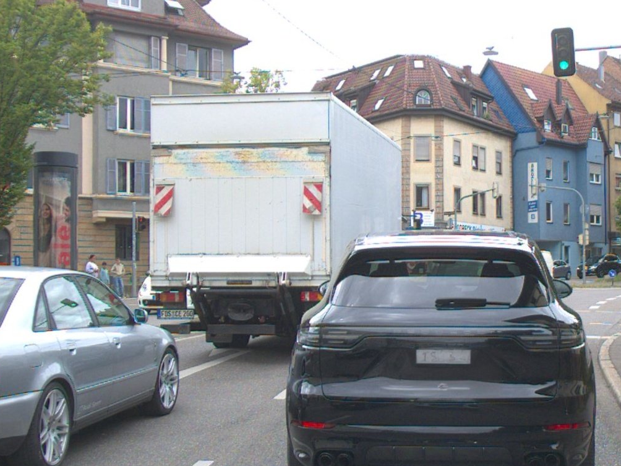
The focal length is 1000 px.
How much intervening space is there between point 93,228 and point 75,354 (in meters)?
48.2

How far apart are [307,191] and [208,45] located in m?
46.8

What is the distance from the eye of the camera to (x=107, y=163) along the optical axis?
54.3m

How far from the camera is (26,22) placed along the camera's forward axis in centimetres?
2886

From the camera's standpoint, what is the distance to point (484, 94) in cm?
7392

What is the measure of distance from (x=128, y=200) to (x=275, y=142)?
139 feet

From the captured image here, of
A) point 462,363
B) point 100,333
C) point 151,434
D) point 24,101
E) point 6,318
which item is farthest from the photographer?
point 24,101

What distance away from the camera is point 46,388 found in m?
6.80

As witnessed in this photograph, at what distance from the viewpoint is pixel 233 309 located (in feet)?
45.6

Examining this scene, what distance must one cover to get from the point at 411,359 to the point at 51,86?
2504 centimetres

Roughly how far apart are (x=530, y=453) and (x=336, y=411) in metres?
1.14

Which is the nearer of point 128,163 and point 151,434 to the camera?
point 151,434

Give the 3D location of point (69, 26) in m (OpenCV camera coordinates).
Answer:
(-6.76, -5.58, 29.49)

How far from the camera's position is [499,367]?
18.3 ft

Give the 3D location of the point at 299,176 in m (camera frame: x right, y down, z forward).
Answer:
(-0.14, -0.72, 13.50)

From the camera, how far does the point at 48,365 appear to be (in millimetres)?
6989

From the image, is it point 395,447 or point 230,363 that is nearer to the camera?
point 395,447

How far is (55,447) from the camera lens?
706 cm

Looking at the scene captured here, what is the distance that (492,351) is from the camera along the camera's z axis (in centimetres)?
562

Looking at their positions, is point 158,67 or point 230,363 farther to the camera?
point 158,67

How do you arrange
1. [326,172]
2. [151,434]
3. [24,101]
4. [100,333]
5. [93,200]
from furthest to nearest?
[93,200], [24,101], [326,172], [151,434], [100,333]

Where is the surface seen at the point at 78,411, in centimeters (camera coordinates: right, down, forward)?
(-166, 123, 743)

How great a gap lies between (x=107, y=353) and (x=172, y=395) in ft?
5.88
